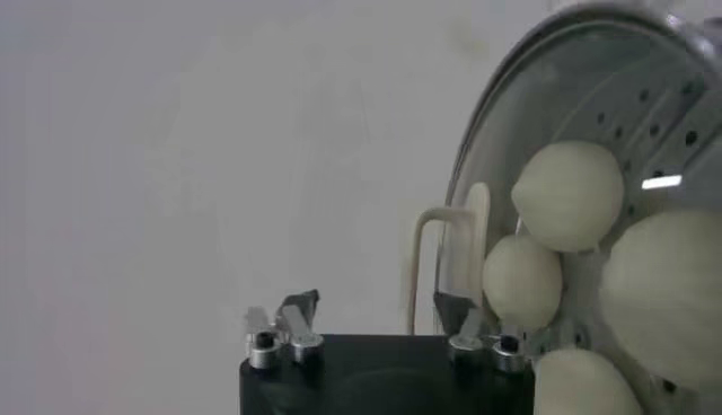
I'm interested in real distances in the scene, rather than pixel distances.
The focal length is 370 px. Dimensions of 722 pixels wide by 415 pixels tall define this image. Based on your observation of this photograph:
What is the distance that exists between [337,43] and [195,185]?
30.8 centimetres

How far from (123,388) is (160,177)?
30.0 cm

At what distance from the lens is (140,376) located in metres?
0.516

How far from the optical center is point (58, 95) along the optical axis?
0.544 metres

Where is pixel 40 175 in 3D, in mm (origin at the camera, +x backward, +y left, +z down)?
(-533, 469, -49)

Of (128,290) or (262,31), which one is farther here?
(262,31)

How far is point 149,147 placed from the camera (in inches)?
21.56

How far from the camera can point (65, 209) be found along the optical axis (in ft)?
1.744

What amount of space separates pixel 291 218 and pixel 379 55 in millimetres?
289

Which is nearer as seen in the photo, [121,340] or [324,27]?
[121,340]

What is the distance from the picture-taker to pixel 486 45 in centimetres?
59.6

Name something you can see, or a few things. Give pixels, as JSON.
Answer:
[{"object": "handle", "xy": [416, 271]}]

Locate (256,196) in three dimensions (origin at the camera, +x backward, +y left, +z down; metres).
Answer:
(-0.553, 0.158, -0.019)

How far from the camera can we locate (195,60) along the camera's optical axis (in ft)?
1.849

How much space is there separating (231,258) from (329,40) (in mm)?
367

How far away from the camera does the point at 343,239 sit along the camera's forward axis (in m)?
0.556

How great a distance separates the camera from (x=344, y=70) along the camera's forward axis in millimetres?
578
